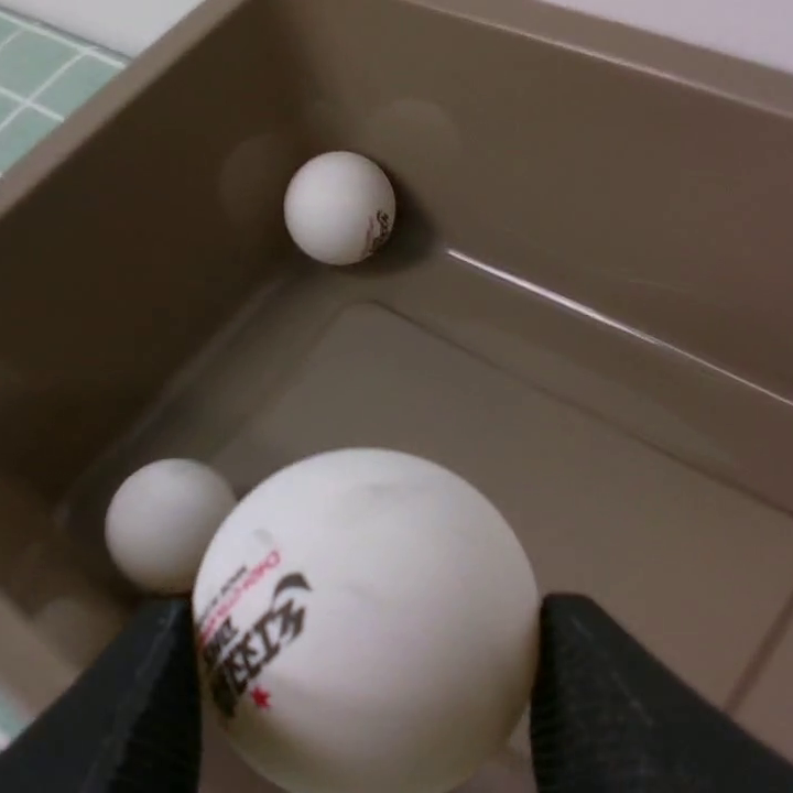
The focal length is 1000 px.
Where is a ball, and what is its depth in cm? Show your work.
Pixel: (367, 596)
Edge pixels: (197, 620), (536, 620)
Apparent size = 536 − 197 = 339 px
Actual size ≈ 3.6 cm
Depth = focal length × actual size ÷ apparent size = 1000 × 3.6 ÷ 339 = 10.6 cm
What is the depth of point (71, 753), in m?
0.08
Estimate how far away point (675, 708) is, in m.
0.09
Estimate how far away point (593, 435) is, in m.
0.33
